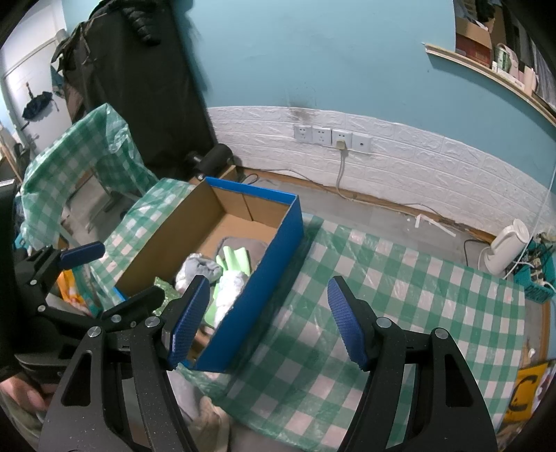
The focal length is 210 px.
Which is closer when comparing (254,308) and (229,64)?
(254,308)

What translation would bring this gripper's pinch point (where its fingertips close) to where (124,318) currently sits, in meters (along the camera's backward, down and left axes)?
(0.027, 0.021, 0.091)

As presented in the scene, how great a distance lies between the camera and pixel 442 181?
2.148ft

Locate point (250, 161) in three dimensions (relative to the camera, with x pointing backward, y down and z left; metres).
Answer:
(-1.165, -0.360, 0.104)

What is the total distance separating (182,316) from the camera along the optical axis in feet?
0.27

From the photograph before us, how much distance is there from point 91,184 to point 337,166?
2457mm

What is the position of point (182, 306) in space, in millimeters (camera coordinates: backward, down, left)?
(-86, 36, 39)

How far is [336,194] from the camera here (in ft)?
3.31

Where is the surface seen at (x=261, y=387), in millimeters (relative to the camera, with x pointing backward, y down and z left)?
(-261, 248, 11)

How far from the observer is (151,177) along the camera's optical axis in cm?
71.3

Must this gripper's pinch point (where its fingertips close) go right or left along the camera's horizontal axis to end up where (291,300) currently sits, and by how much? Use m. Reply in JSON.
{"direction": "right", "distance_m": 0.036}

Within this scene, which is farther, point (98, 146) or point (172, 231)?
point (98, 146)

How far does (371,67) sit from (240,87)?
570 millimetres

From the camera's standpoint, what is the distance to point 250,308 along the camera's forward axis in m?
0.30

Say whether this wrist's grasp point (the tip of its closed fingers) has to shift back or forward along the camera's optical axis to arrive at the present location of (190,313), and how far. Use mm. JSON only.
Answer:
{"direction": "back", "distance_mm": 43}

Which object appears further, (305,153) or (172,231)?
(305,153)

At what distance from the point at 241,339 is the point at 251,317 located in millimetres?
42

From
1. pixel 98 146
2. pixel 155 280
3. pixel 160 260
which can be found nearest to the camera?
pixel 155 280

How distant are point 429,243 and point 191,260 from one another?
927 millimetres

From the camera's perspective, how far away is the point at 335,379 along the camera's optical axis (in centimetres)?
25.8

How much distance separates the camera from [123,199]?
1.35 meters

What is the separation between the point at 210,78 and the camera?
2.755 feet

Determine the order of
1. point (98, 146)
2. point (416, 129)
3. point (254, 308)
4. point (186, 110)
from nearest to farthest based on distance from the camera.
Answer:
1. point (254, 308)
2. point (98, 146)
3. point (416, 129)
4. point (186, 110)

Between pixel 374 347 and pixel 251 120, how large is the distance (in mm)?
1045

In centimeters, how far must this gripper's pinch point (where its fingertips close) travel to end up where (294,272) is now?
25.7

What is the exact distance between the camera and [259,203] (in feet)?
1.40

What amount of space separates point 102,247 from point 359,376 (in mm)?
387
